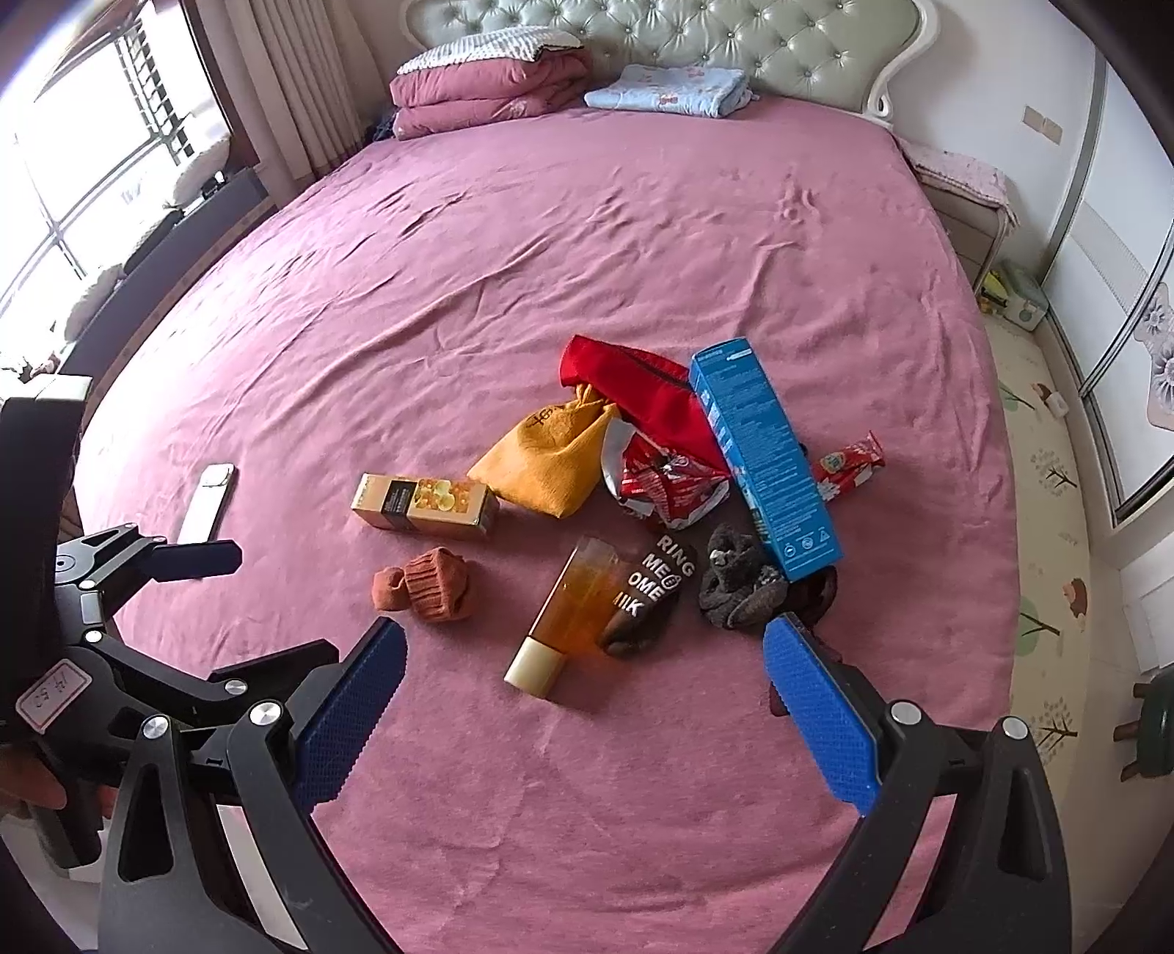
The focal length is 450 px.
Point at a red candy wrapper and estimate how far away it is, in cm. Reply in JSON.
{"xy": [666, 488], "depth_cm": 31.5}
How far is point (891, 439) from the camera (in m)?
0.36
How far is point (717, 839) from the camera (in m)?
0.22
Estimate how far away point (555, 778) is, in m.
0.26
